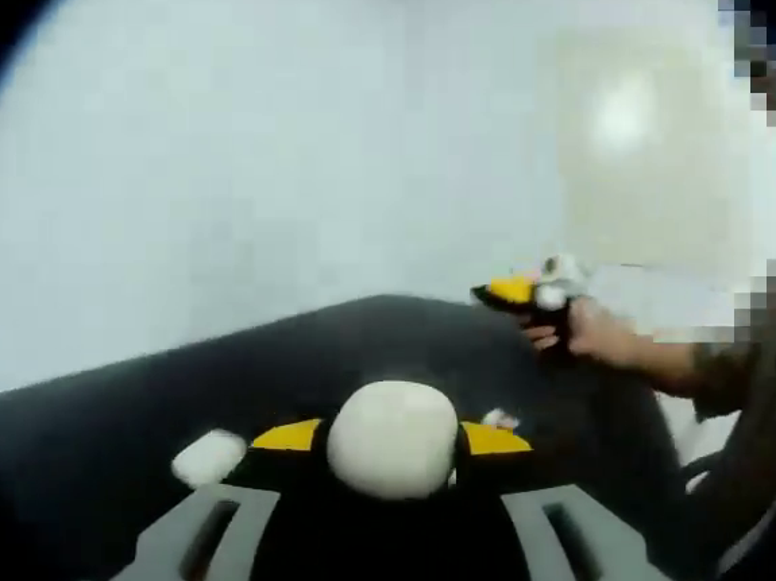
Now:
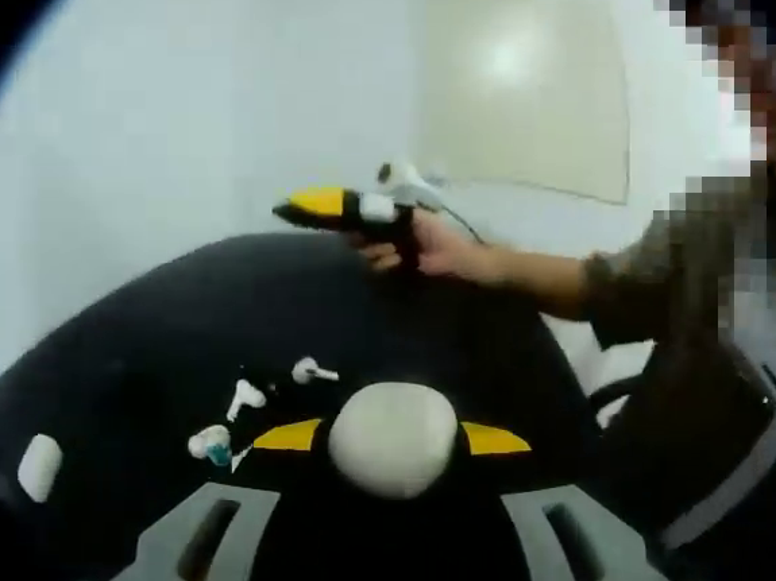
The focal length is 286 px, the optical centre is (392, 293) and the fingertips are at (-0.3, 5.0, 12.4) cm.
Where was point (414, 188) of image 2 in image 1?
[575, 281]
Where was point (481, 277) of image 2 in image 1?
[618, 360]
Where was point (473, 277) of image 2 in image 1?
[609, 358]
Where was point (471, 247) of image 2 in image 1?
[610, 331]
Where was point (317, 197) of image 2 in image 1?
[510, 286]
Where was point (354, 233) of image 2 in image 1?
[526, 316]
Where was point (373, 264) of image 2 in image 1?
[533, 343]
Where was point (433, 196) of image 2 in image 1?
[585, 286]
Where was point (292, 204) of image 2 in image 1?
[490, 290]
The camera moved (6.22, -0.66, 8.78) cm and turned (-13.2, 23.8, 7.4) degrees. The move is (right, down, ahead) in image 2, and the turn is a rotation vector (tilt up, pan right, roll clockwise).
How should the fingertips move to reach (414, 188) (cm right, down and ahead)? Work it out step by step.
Same point in image 1: (575, 281)
Lens distortion: too large to triangulate
Estimated depth ≈ 29.6 cm
Right of the camera ≈ 2.4 cm
Down from the camera ≈ -11.5 cm
From the fingertips = (right, down, depth) - fingertips = (2.4, -11.5, 29.6) - (-0.3, 5.0, 12.4) = (2.7, -16.5, 17.2) cm
Would closing now pinch that exact spot? no
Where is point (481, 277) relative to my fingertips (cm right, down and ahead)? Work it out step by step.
Same point in image 1: (618, 360)
Lens distortion: too large to triangulate
Estimated depth ≈ 32.8 cm
Right of the camera ≈ 10.5 cm
Down from the camera ≈ -2.0 cm
From the fingertips = (right, down, depth) - fingertips = (10.5, -2.0, 32.8) - (-0.3, 5.0, 12.4) = (10.8, -7.0, 20.4) cm
Would closing now pinch that exact spot? no
